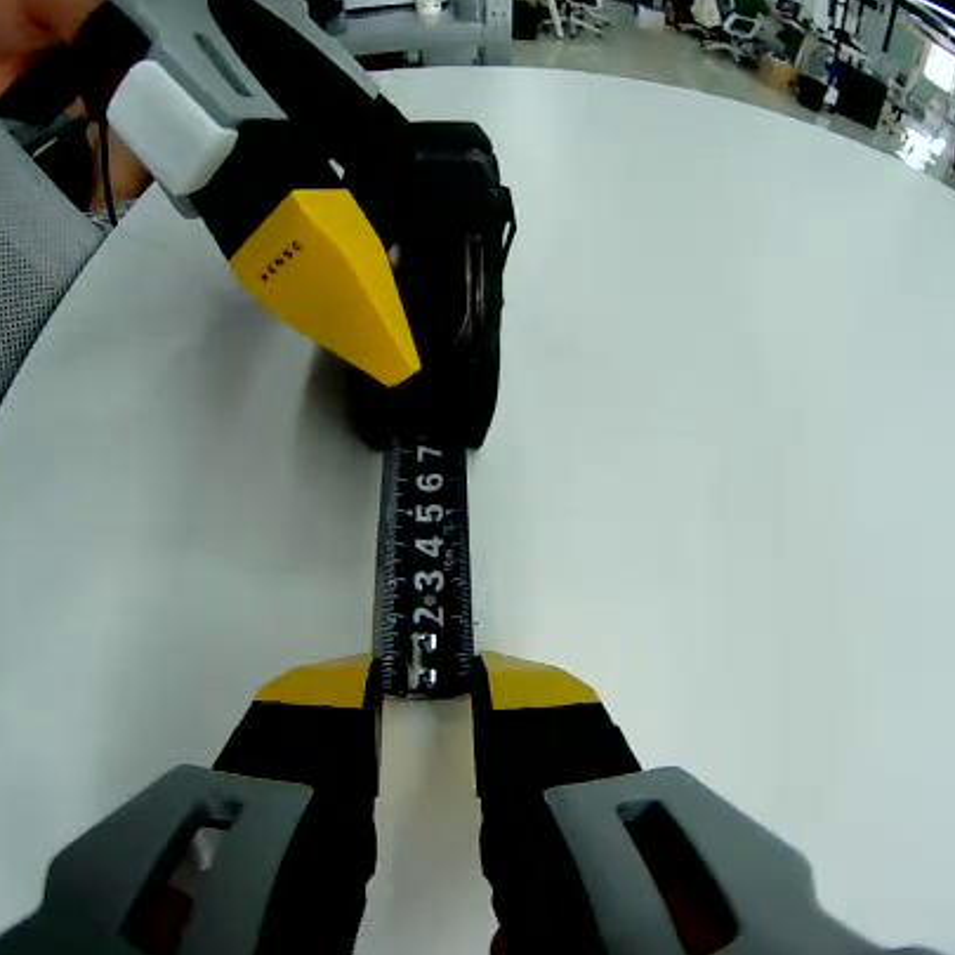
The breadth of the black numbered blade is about 0.9 in.
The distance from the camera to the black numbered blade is 5.0 in.
